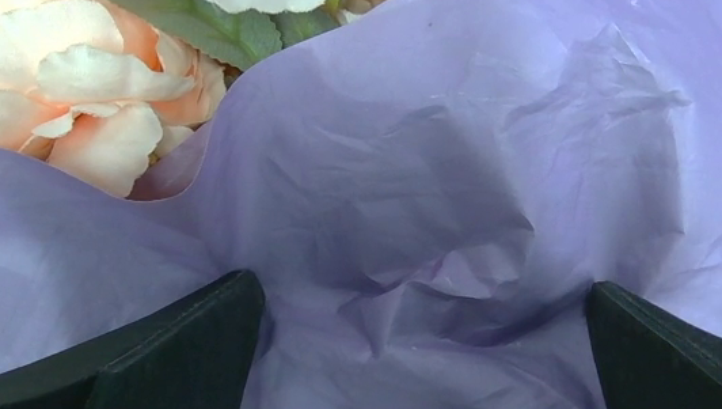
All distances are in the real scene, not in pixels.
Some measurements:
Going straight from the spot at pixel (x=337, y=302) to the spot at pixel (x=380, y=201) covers 0.024 m.
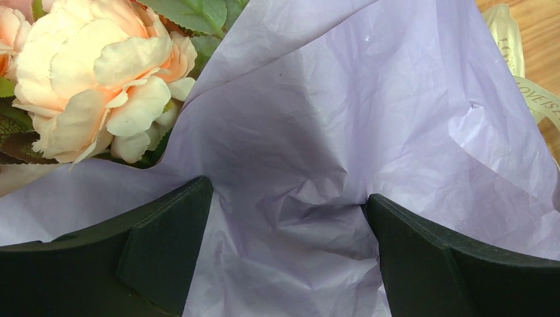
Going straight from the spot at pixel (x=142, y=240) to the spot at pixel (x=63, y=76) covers 0.058 m.
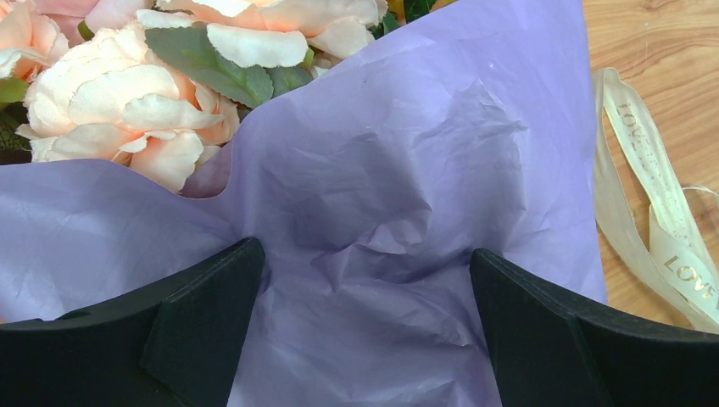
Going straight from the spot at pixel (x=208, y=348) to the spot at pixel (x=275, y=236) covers 0.038 m.
